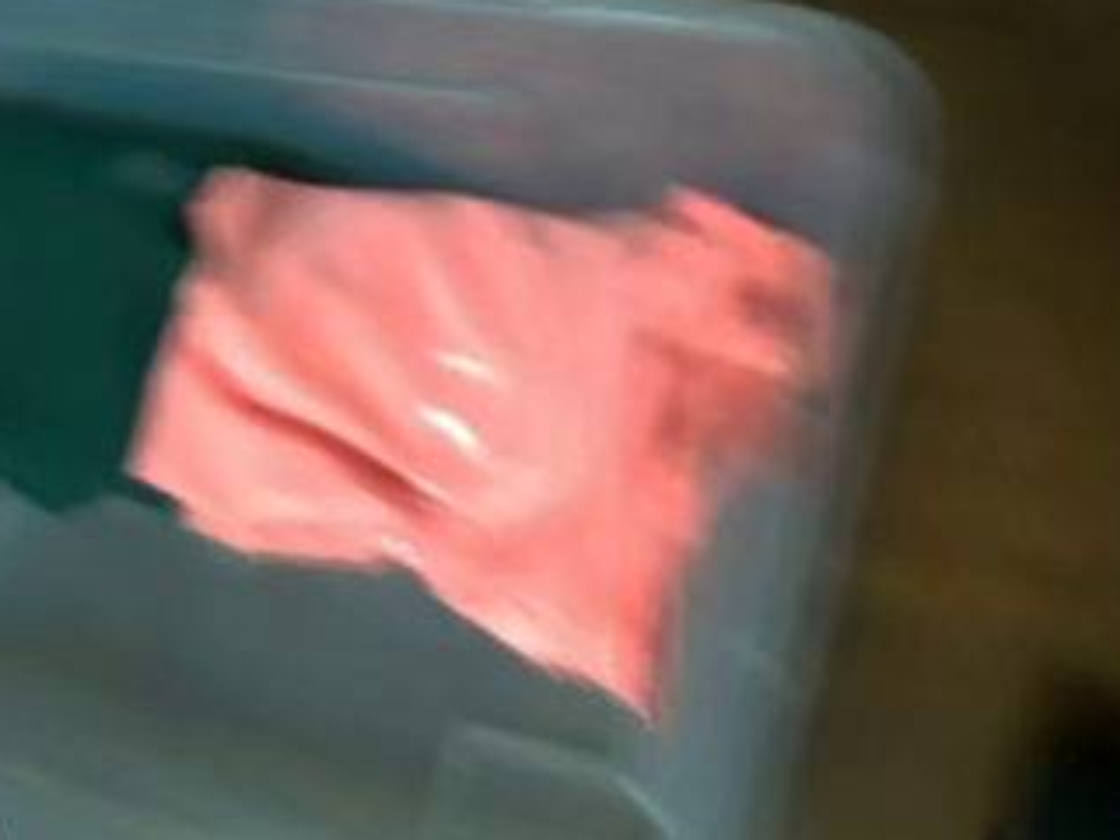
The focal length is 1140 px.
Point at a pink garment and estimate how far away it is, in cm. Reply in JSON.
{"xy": [474, 379], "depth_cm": 33.2}
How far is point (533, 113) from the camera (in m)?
0.29
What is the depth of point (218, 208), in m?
0.34
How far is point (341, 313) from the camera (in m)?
0.34
